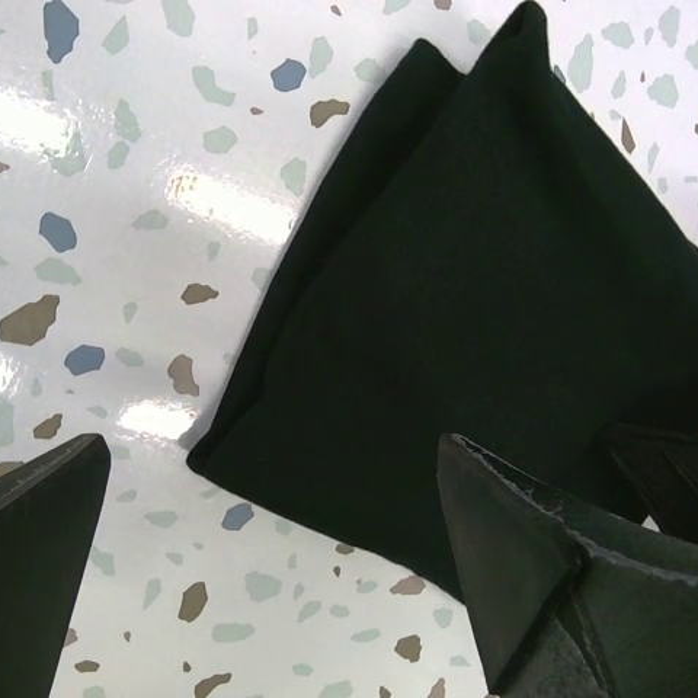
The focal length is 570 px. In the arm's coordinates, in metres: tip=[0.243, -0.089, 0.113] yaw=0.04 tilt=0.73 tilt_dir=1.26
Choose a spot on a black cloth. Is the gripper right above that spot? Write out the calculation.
Black cloth: pixel (484, 279)
Where the gripper would land: (207, 371)
Error right in the image ≈ 0.134 m
Error up in the image ≈ 0.039 m
Image right, in the arm's axes = (cos(yaw), sin(yaw)) = (cos(0.04), sin(0.04)) = (0.999, 0.040)
Image up, in the arm's axes = (-sin(yaw), cos(yaw)) = (-0.040, 0.999)
Move = error right * image right + error up * image up = 0.134 * (0.999, 0.040) + 0.039 * (-0.040, 0.999) = (0.132, 0.044) m
Goal = tip + move = (0.243, -0.089) + (0.132, 0.044) = (0.375, -0.045) m
Length of the move = sqrt(0.132^2 + 0.044^2) = 0.139 m
Lined up (within 0.02 m)? 0.139 >= 0.02, so no
